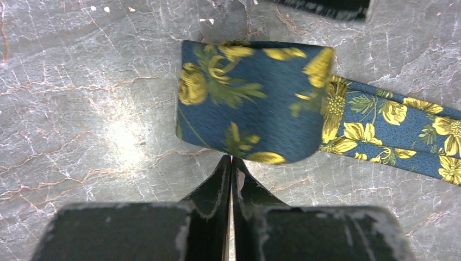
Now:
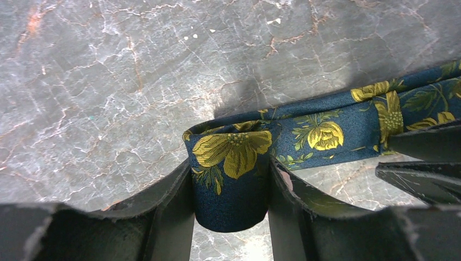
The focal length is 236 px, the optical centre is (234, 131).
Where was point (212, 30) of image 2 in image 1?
[132, 9]
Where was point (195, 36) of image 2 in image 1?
[107, 9]
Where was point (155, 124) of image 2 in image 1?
[25, 113]
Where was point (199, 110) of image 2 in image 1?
[98, 104]
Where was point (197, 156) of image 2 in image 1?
moved
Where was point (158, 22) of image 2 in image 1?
out of view
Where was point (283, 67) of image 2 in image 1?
hidden
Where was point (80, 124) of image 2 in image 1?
out of view
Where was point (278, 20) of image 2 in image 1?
[212, 20]
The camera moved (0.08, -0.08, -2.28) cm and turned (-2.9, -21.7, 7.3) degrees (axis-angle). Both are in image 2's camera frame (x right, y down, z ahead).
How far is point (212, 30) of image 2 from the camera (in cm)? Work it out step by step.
Same point in image 1: (132, 9)
Lens distortion: small
Without the rotation = (132, 9) rotated by (2.9, 21.7, -7.3) degrees = (212, 13)
Parallax in y = 13 - 30 = -17 px
Pixels from centre = 13 - 131 = -118 px
Depth = (focal length × move down - pixels from centre × move ahead) / parallax = (236 × (-0.08) - (-118) × (-2.28)) / (-17) = (-18.88 - 269.04) / (-17) = -287.92 / (-17) = 16.9 cm
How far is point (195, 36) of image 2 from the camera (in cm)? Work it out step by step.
Same point in image 1: (107, 9)
Lens distortion: small
Without the rotation = (107, 9) rotated by (2.9, 21.7, -7.3) degrees = (192, 20)
Parallax in y = 20 - 36 = -16 px
Pixels from centre = 20 - 131 = -111 px
Depth = (focal length × move down - pixels from centre × move ahead) / parallax = (236 × (-0.08) - (-111) × (-2.28)) / (-16) = (-18.88 - 253.08) / (-16) = -271.96 / (-16) = 17.0 cm
